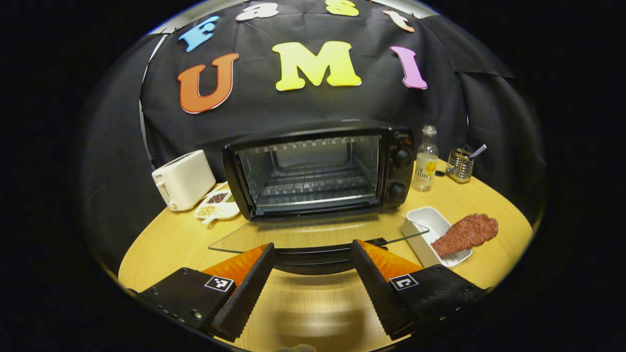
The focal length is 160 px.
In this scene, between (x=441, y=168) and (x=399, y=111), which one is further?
(x=399, y=111)

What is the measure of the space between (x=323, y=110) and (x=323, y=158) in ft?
0.691

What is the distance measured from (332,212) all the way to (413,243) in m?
0.156

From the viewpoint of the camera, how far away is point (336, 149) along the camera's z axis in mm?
469

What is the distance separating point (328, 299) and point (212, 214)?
1.123ft

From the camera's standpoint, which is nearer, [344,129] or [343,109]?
[344,129]

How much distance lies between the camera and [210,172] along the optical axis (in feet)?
1.668

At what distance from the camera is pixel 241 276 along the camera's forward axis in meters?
0.078

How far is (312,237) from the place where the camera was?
10.33 inches

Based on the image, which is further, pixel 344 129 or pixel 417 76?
pixel 417 76

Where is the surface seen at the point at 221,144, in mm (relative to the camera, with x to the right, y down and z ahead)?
(-342, -135, 523)

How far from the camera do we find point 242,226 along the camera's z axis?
30.7cm

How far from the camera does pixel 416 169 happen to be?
33.4cm

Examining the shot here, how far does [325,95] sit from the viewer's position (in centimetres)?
50.8

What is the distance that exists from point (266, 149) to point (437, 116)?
765mm

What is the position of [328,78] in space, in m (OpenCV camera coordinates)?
(0.057, -0.406, 0.487)

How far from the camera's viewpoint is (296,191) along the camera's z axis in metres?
0.345
